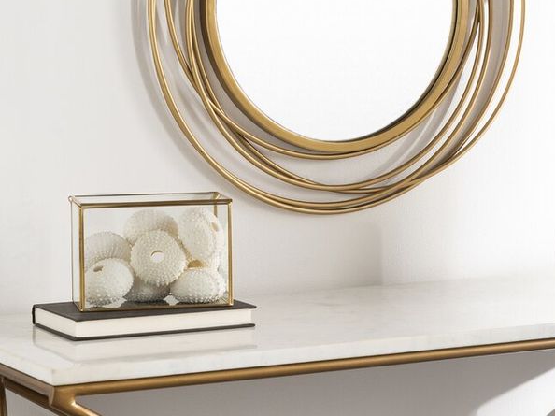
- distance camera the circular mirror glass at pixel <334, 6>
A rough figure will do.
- Estimated at 258 cm.
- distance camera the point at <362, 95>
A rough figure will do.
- Estimated at 261 cm.
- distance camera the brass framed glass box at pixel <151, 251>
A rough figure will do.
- Estimated at 219 cm.
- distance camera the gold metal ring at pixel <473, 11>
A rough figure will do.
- Estimated at 269 cm.
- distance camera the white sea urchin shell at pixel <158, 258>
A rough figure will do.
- Estimated at 219 cm.
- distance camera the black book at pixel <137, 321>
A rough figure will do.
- Estimated at 213 cm.
